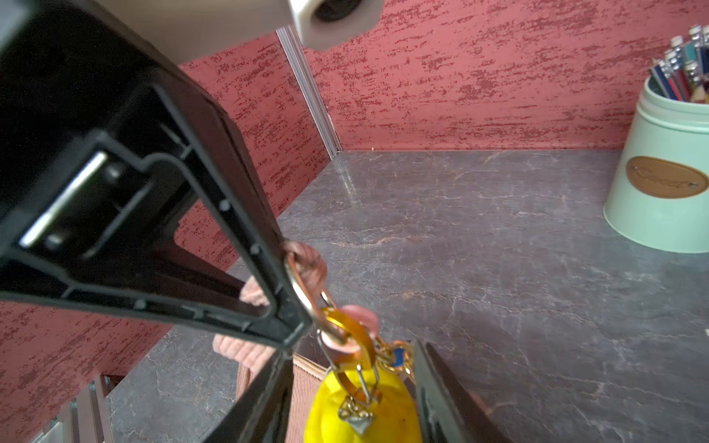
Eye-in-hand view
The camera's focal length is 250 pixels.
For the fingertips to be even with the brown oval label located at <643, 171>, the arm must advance 187 millimetres.
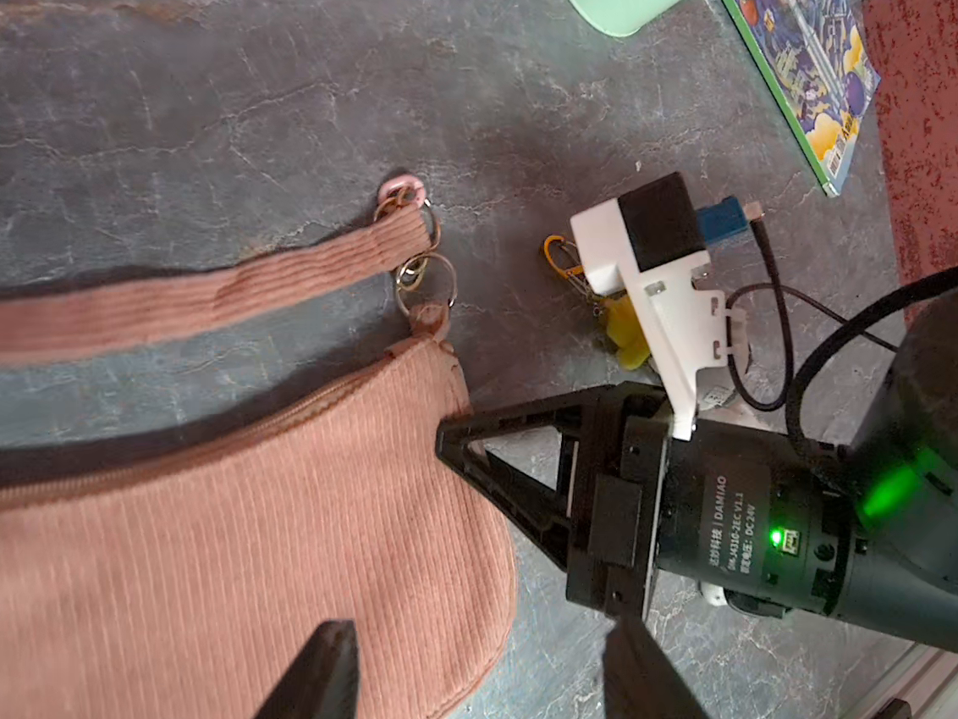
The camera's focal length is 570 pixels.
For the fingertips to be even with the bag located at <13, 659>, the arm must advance 51 millimetres.
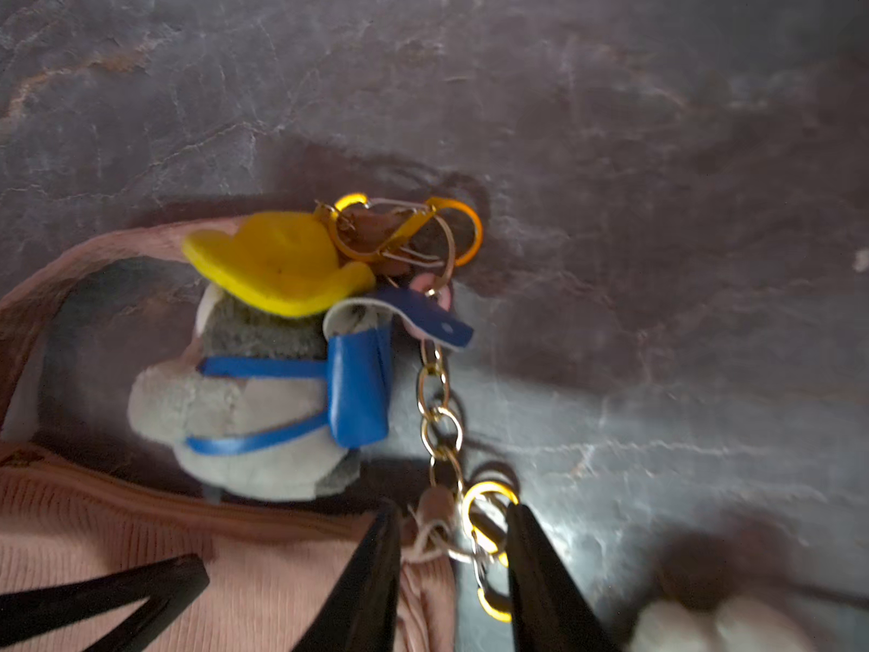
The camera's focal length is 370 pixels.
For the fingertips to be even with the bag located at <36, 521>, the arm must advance 42 millimetres.
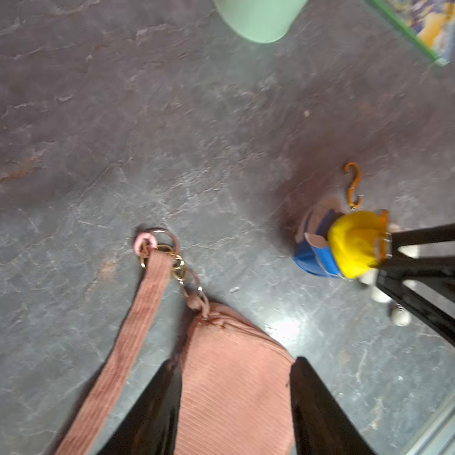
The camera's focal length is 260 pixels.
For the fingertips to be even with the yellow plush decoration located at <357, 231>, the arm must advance 125 millimetres.
